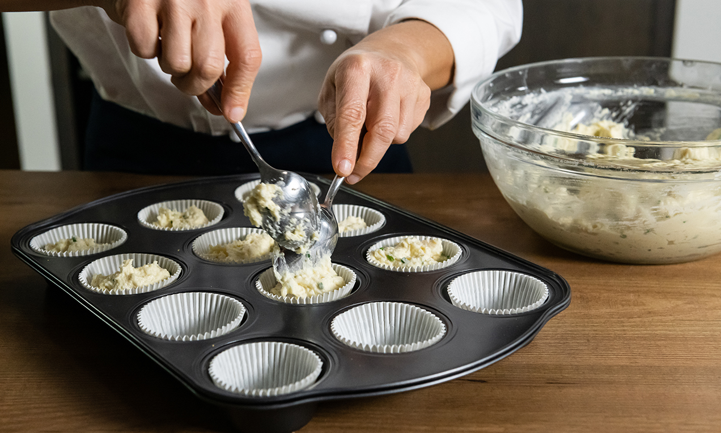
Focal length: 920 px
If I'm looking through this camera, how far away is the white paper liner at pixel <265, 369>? 56.9 cm
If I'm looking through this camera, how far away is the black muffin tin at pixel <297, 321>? 58.8 cm
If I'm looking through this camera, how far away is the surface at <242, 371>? 56.4 cm
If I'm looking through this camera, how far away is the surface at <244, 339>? 56.8 cm
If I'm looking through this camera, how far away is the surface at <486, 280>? 65.3 cm
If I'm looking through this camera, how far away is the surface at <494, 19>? 83.0 cm
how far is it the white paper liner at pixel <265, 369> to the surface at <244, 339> 2.3 cm
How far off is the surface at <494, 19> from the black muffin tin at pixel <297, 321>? 38.0 cm
